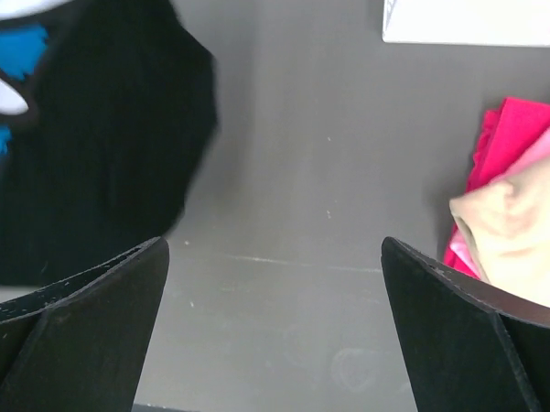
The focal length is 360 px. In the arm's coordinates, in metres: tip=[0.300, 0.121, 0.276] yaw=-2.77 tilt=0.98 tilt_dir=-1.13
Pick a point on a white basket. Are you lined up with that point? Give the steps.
White basket: pixel (458, 8)
Going straight down, the gripper lands at: (301, 237)
Gap right in the image: about 0.156 m
Gap up in the image: about 0.222 m
Image right, in the arm's axes = (cos(yaw), sin(yaw)) = (cos(-2.77), sin(-2.77)) = (-0.932, -0.363)
Image up, in the arm's axes = (-sin(yaw), cos(yaw)) = (0.363, -0.932)
Move = gap right * image right + gap up * image up = 0.156 * (-0.932, -0.363) + 0.222 * (0.363, -0.932) = (-0.065, -0.264) m
New position = tip + move = (0.300, 0.121) + (-0.065, -0.264) = (0.235, -0.143) m
Distance to move = sqrt((-0.065)^2 + (-0.264)^2) = 0.272 m
Lined up (within 0.02 m)? 0.272 >= 0.02, so no
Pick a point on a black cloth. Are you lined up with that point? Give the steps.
Black cloth: pixel (94, 182)
Going straight down, the gripper lands at: (301, 237)
Gap right in the image: about -0.236 m
Gap up in the image: about 0.062 m
Image right, in the arm's axes = (cos(yaw), sin(yaw)) = (cos(-2.77), sin(-2.77)) = (-0.932, -0.363)
Image up, in the arm's axes = (-sin(yaw), cos(yaw)) = (0.363, -0.932)
Move = gap right * image right + gap up * image up = -0.236 * (-0.932, -0.363) + 0.062 * (0.363, -0.932) = (0.242, 0.028) m
New position = tip + move = (0.300, 0.121) + (0.242, 0.028) = (0.542, 0.149) m
Distance to move = sqrt(0.242^2 + 0.028^2) = 0.244 m
Lined up (within 0.02 m)? 0.244 >= 0.02, so no
